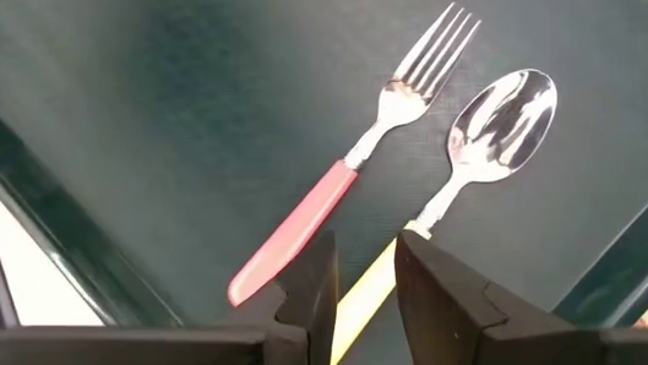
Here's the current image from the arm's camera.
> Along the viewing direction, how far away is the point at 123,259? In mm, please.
231 millimetres
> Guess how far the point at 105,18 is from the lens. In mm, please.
253 millimetres
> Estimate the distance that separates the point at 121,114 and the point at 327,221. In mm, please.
143 millimetres
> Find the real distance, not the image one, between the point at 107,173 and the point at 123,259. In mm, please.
53 millimetres
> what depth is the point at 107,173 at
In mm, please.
239 millimetres
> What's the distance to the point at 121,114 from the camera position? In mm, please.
243 millimetres
